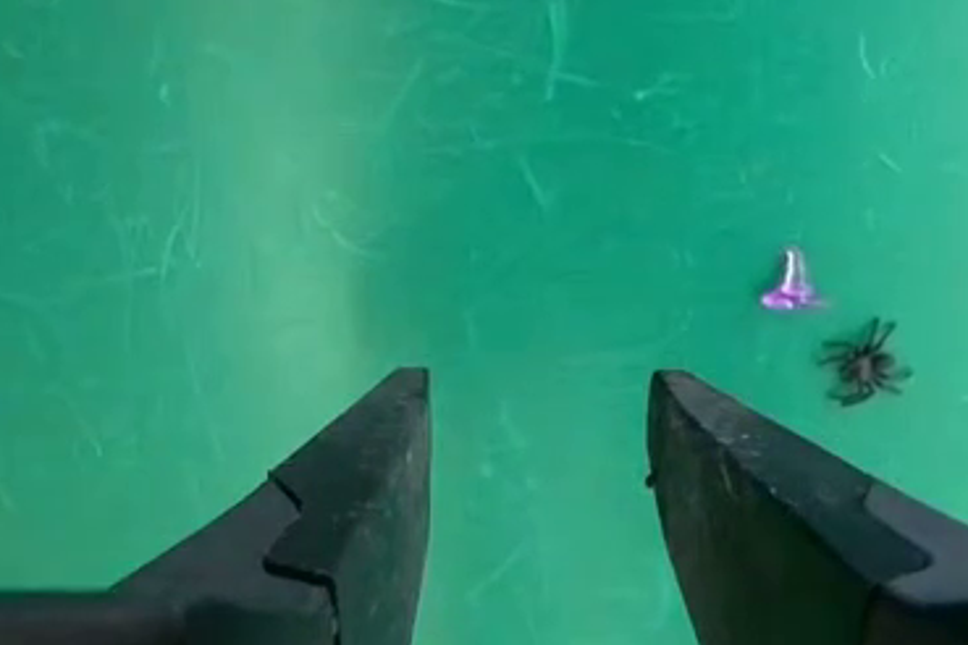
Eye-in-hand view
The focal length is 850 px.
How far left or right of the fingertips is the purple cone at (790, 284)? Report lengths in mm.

right 100 mm

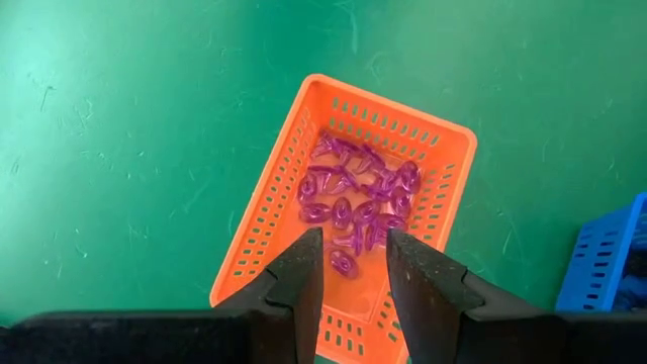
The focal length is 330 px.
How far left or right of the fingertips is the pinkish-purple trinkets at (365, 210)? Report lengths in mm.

right 18 mm

